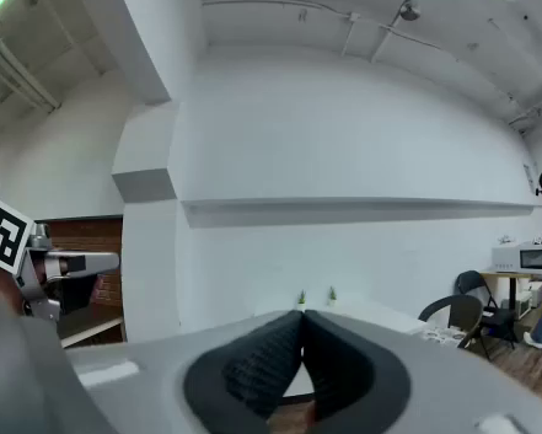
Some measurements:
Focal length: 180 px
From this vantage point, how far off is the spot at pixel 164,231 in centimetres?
108.5 centimetres.
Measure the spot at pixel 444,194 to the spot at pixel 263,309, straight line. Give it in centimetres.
174.2 centimetres.
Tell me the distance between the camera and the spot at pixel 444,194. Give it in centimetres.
117.5 centimetres.
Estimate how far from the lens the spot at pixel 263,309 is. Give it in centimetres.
117.3 centimetres.
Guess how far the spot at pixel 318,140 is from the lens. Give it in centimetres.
125.4 centimetres.
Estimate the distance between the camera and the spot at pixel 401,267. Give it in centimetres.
121.5 centimetres.
